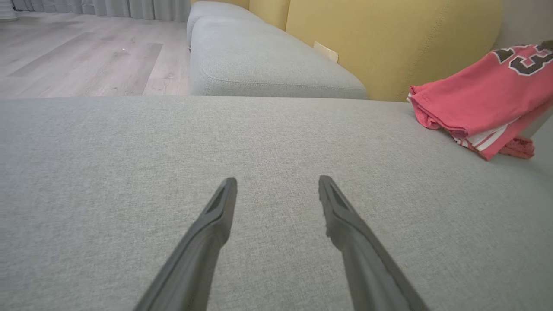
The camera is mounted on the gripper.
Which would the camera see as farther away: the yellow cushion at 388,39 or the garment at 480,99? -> The yellow cushion
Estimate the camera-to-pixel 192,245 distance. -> ~0.068 metres
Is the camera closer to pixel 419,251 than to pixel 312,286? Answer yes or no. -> No
